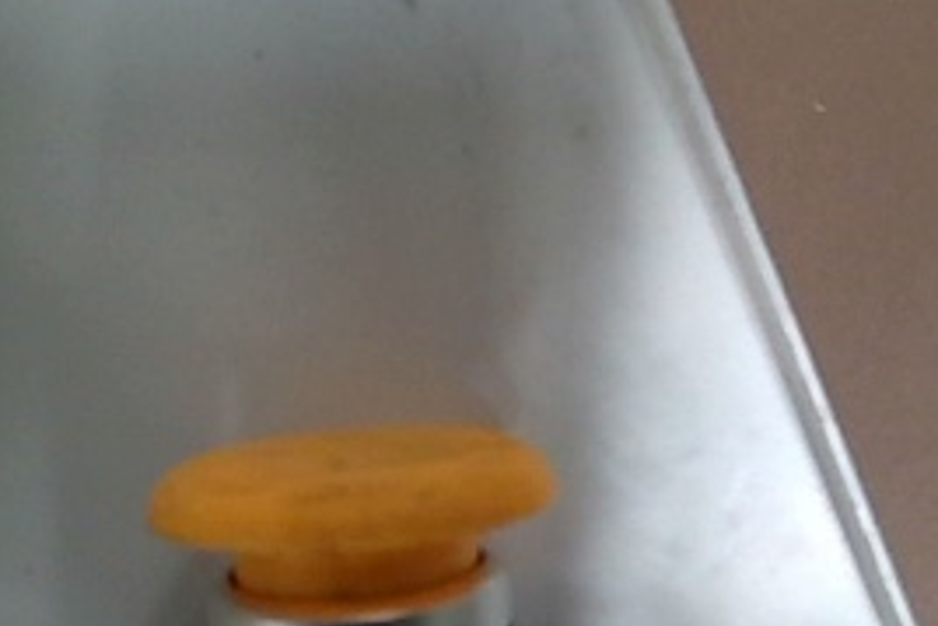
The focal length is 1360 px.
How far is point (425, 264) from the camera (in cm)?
15.2
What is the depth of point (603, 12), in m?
0.147
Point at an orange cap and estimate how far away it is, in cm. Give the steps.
Position in the image: (344, 522)
Edge pixels: (167, 537), (540, 508)
Size in the image = √((540 − 167)² + (537 − 508)²) = 374 px
Actual size ≈ 3.5 cm
Distance from the camera = focal length × actual size ÷ size in the image = 1360 × 3.5 ÷ 374 = 12.7 cm
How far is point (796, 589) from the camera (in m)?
0.159
